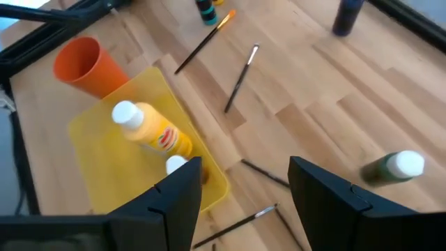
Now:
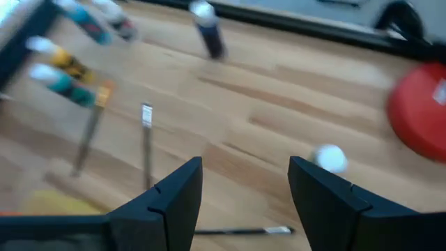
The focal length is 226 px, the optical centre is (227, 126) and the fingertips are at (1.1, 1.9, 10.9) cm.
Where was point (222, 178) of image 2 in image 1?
[288, 134]
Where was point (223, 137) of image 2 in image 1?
[307, 104]
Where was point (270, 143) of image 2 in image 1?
[346, 129]
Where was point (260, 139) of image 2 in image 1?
[339, 123]
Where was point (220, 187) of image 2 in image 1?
[283, 141]
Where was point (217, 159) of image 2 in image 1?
[292, 118]
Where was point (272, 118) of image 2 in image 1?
[360, 111]
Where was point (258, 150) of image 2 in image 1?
[332, 130]
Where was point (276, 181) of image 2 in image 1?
[332, 160]
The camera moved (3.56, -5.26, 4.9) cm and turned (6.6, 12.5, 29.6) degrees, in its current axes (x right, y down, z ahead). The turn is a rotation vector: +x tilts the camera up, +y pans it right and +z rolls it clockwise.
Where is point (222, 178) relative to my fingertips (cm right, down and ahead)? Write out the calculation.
Same point in image 1: (288, 134)
Lens distortion: small
Without the rotation = (288, 134) rotated by (-6.6, -12.5, -29.6) degrees = (242, 140)
Shift in y = 140 - 178 = -38 px
Pixels from centre = 140 - 126 = 14 px
Depth = (focal length · move down - pixels from centre · move ahead) / shift = (226 · (-5.26) - 14 · 4.9) / (-38) = (-1188.76 - 68.6) / (-38) = -1257.36 / (-38) = 33.1 cm
Right of the camera = (x - centre x) · depth / focal length = (222 - 227) · 33.1 / 226 = -0.7 cm
Down from the camera = (y - centre y) · depth / focal length = (178 - 126) · 33.1 / 226 = 7.6 cm
From the fingertips = (right, down, depth) - fingertips = (-0.7, 7.6, 33.1) - (1.1, 1.9, 10.9) = (-1.8, 5.7, 22.2) cm
Between the fingers? no
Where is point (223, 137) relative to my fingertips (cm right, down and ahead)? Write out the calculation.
Same point in image 1: (307, 104)
Lens distortion: small
Without the rotation = (307, 104) rotated by (-6.6, -12.5, -29.6) degrees = (243, 107)
Shift in y = 107 - 137 = -30 px
Pixels from centre = 107 - 126 = -19 px
Depth = (focal length · move down - pixels from centre · move ahead) / shift = (226 · (-5.26) - (-19) · 4.9) / (-30) = (-1188.76 - (-93.1)) / (-30) = -1095.66 / (-30) = 36.5 cm
Right of the camera = (x - centre x) · depth / focal length = (223 - 227) · 36.5 / 226 = -0.6 cm
Down from the camera = (y - centre y) · depth / focal length = (137 - 126) · 36.5 / 226 = 1.8 cm
From the fingertips = (right, down, depth) - fingertips = (-0.6, 1.8, 36.5) - (1.1, 1.9, 10.9) = (-1.7, -0.1, 25.6) cm
Between the fingers? no
